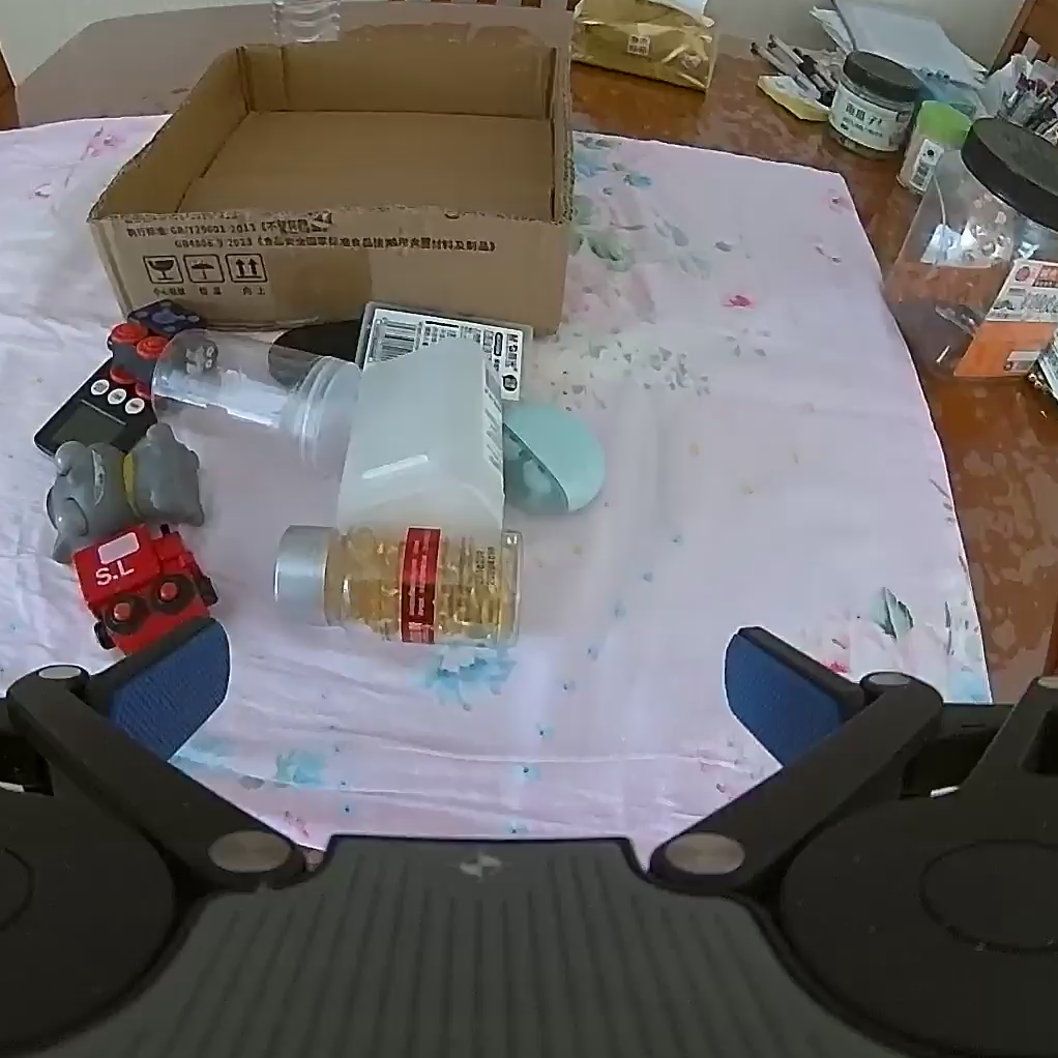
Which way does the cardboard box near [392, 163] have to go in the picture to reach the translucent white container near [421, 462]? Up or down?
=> down
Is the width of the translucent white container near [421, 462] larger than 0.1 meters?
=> nope
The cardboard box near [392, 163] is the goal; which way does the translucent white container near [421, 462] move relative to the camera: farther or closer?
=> farther
